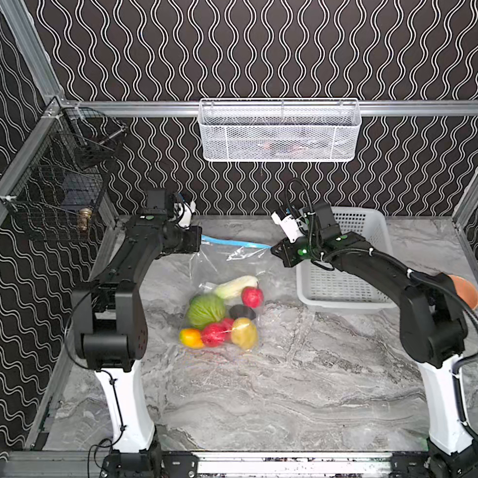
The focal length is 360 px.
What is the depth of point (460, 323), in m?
0.60
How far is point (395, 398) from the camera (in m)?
0.87
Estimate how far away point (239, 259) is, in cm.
98.1
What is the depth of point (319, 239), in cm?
79.4
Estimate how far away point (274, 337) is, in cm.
95.6
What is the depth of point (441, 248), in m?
1.16
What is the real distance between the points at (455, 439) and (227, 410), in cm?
47.0
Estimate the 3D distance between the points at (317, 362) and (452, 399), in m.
0.35
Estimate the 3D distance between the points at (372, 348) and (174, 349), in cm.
50.8
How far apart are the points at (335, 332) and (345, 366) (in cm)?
9.3
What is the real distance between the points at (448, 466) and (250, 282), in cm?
58.2
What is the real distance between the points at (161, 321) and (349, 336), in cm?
50.4
